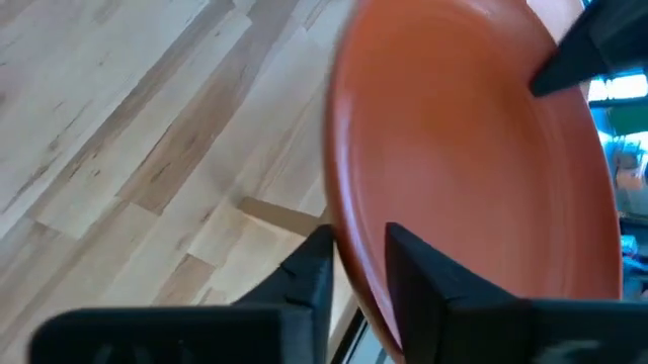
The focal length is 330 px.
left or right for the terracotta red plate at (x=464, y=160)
right
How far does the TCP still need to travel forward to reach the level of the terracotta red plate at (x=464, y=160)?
0.065 metres
